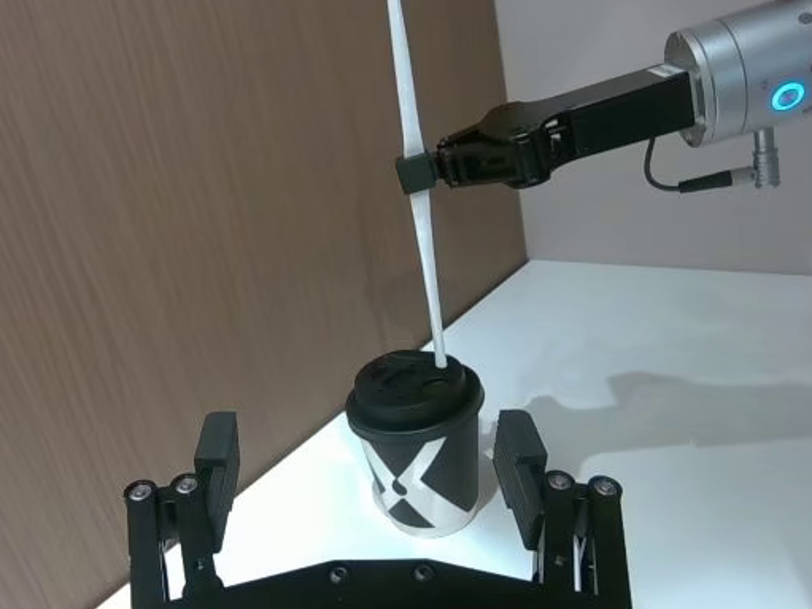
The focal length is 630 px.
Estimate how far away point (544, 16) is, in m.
0.71
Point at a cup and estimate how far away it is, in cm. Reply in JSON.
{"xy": [412, 411], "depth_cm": 37.9}
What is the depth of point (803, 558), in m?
0.35
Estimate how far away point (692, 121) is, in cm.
29.2
